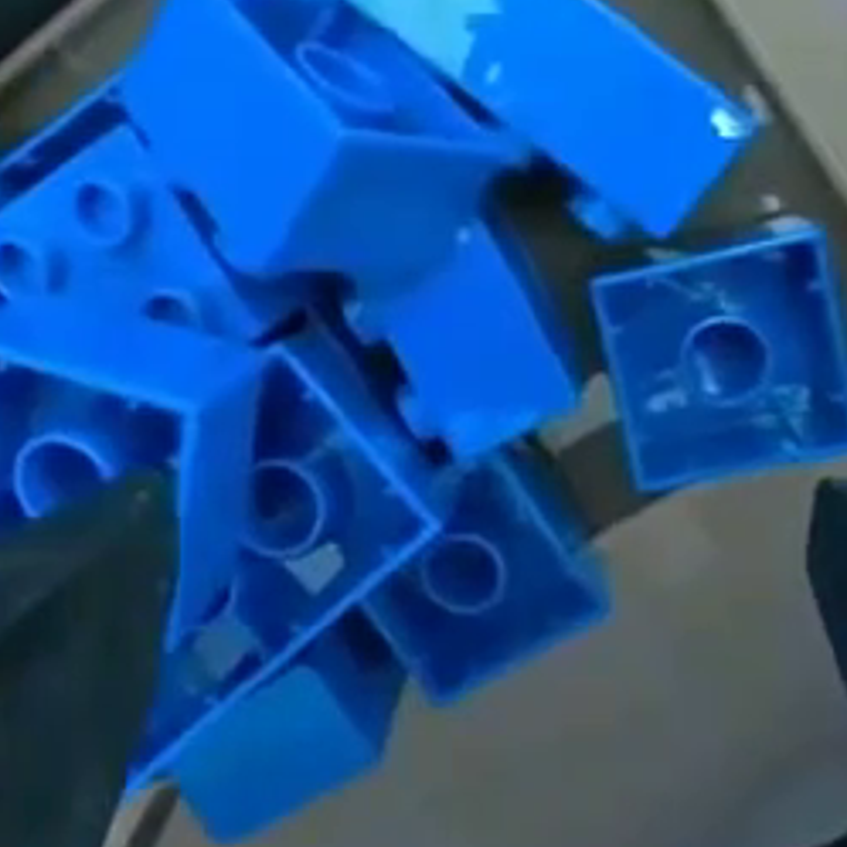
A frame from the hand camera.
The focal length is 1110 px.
If we want the blue block at x=726, y=345 and the blue brick at x=471, y=328 less likely to touch, which way should the blue block at x=726, y=345 be nudged sideways in the picture, right or left?
(1) right (2) left
Answer: (1) right
Suppose the blue brick at x=471, y=328 is moved to where the blue block at x=726, y=345 now sits. Which way does it go in the image, left or right?
(1) right (2) left
Answer: (1) right
